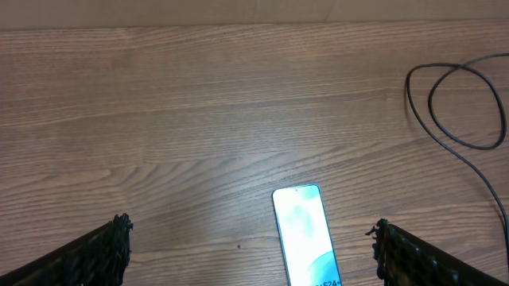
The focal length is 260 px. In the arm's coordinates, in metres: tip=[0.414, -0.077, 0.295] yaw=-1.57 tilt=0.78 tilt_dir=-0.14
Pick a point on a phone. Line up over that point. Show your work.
Phone: at (306, 233)
Going straight down, the gripper lands at: (225, 229)
Error right in the image ≈ 0.119 m
Error up in the image ≈ -0.006 m
Image right, in the arm's axes = (cos(yaw), sin(yaw)) = (cos(-1.57), sin(-1.57)) = (0.001, -1.000)
Image up, in the arm's axes = (-sin(yaw), cos(yaw)) = (1.000, 0.001)
Move = error right × image right + error up × image up = 0.119 × (0.001, -1.000) + (-0.006) × (1.000, 0.001) = (-0.006, -0.119) m
Goal = tip + move = (0.414, -0.077) + (-0.006, -0.119) = (0.408, -0.196) m
Distance to move = √((-0.006)² + (-0.119)²) = 0.119 m
Lined up to begin with (within 0.02 m)? 0.119 ≥ 0.02, so no
